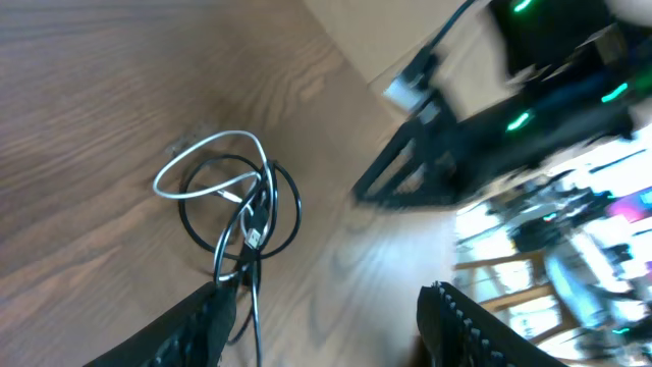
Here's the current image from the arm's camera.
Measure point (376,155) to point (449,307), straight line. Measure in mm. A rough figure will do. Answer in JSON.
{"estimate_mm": 604}
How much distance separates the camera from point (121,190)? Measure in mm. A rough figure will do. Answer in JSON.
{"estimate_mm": 296}
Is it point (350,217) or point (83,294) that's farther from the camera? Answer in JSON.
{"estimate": "point (350,217)"}
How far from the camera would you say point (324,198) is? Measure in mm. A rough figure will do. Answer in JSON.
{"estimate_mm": 494}
